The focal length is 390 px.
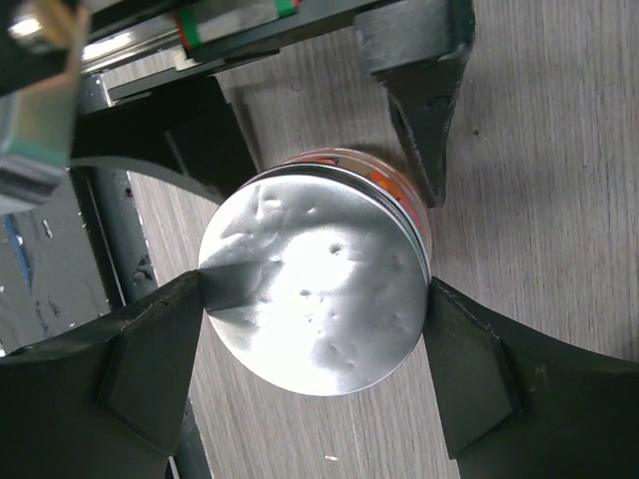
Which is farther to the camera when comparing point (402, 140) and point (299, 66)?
point (299, 66)

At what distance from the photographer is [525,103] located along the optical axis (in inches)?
7.26

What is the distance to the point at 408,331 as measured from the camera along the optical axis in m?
0.127

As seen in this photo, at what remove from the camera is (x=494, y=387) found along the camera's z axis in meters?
0.084

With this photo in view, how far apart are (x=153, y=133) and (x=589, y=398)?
15.5cm

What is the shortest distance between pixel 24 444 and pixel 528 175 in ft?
0.685

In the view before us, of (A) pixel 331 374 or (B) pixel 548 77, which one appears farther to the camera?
(B) pixel 548 77

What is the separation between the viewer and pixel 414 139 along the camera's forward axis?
0.128 meters

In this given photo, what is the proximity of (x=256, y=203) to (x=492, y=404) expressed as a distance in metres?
0.088

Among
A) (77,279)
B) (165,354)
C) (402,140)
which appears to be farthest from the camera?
(77,279)

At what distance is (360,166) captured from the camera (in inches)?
5.69

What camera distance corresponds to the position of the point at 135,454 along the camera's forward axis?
0.096m

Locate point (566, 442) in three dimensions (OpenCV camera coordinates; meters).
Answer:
(0.040, 0.033, 0.063)

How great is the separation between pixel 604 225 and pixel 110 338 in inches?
8.47

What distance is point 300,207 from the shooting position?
12.5 centimetres

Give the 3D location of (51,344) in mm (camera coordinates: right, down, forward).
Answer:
(-56, 22, 80)

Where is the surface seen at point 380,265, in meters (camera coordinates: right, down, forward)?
(0.019, 0.008, 0.123)

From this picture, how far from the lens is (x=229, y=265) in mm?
138

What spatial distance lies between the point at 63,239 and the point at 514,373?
285 millimetres

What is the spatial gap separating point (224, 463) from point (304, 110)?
0.253 meters

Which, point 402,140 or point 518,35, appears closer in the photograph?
point 402,140

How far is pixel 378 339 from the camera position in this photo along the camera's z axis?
13.0cm

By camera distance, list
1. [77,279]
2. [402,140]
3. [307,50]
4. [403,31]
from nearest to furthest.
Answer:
1. [403,31]
2. [402,140]
3. [307,50]
4. [77,279]
